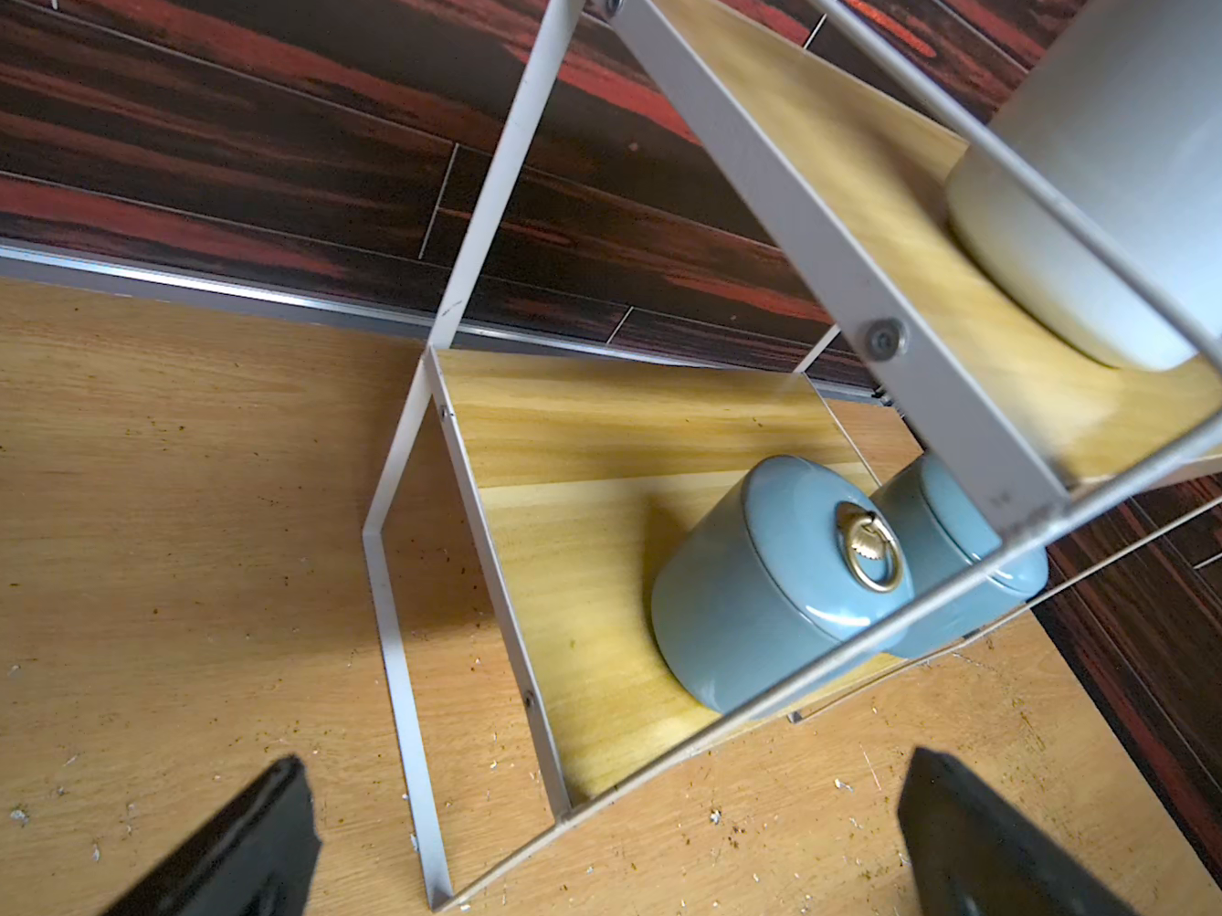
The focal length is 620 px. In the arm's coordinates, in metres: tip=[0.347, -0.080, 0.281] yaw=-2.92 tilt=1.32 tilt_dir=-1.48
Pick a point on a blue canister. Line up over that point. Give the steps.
Blue canister: pixel (783, 575)
Going straight down, the gripper lands: below the picture
Gap right in the picture ≈ 0.083 m
Gap up in the picture ≈ 0.083 m
Picture right, in the arm's axes = (cos(yaw), sin(yaw)) = (cos(-2.92), sin(-2.92)) = (-0.976, -0.220)
Picture up, in the arm's axes = (-sin(yaw), cos(yaw)) = (0.220, -0.976)
Move = gap right × picture right + gap up × picture up = 0.083 × (-0.976, -0.220) + 0.083 × (0.220, -0.976) = (-0.063, -0.099) m
New position = tip + move = (0.347, -0.080) + (-0.063, -0.099) = (0.284, -0.179) m
Distance to move = √((-0.063)² + (-0.099)²) = 0.117 m
Already lined up (within 0.02 m)? 0.117 ≥ 0.02, so no
